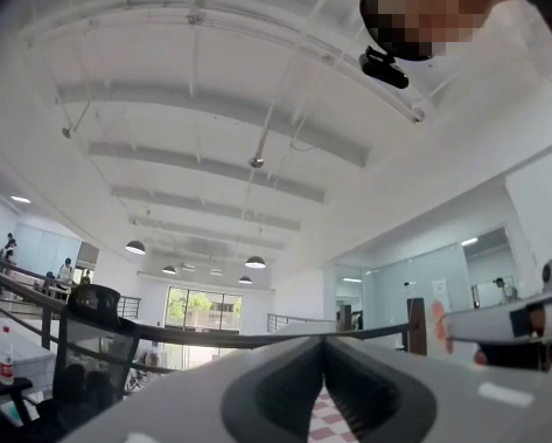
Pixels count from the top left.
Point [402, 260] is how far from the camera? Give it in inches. 133 in
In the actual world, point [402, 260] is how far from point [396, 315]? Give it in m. 1.33 m
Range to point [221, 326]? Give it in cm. 487 cm
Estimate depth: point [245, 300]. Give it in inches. 207 in
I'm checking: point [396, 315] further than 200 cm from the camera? yes
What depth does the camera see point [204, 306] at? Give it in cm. 508 cm
